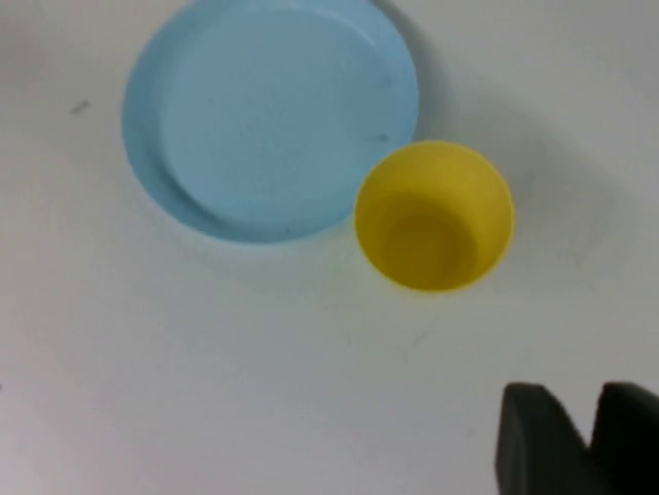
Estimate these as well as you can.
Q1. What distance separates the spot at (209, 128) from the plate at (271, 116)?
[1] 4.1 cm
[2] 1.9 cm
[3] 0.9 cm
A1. 1

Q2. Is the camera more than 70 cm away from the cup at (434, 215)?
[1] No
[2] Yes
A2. 1

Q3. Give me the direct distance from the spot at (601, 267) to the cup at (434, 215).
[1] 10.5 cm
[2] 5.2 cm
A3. 1

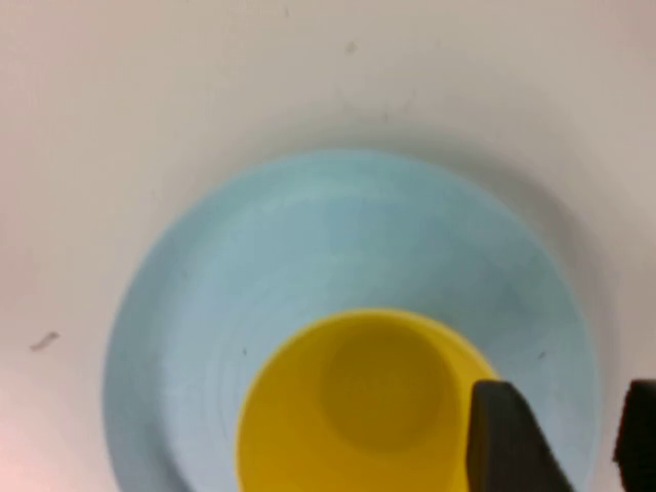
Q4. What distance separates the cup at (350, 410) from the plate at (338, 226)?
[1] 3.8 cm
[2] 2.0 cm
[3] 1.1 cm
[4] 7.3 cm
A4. 4

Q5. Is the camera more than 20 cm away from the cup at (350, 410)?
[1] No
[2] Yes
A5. 2

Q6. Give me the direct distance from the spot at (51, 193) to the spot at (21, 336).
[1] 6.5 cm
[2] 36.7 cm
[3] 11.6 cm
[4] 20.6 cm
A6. 1

